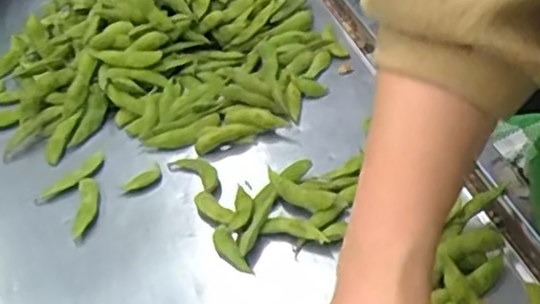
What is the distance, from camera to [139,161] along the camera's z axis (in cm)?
57.4

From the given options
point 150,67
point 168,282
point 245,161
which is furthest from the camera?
point 150,67

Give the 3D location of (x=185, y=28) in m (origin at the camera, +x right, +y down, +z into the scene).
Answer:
(-0.076, -0.113, 0.633)

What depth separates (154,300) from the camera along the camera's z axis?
18.65 inches

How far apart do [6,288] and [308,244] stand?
213 mm

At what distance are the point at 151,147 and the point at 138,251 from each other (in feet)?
0.353

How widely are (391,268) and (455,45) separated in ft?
0.342

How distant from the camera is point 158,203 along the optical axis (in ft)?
1.769

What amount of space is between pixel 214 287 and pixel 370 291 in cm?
20.3

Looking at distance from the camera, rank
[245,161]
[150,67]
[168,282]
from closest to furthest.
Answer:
[168,282] < [245,161] < [150,67]

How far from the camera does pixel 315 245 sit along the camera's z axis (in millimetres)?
480

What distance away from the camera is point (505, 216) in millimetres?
473

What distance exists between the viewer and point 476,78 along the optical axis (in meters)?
0.309

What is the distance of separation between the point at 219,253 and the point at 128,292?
6.6 centimetres

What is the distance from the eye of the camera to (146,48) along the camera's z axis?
0.623 meters

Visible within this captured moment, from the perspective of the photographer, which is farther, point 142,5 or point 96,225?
point 142,5

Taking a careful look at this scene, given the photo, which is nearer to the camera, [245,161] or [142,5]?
[245,161]

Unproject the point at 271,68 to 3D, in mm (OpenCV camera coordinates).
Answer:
(2, -74, 610)

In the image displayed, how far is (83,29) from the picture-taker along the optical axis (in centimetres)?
64.4

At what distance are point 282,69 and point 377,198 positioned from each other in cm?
31.8

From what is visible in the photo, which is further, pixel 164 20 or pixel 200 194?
pixel 164 20

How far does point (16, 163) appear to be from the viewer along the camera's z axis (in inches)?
23.30

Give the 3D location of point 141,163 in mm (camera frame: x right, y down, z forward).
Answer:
(-103, 9, 571)
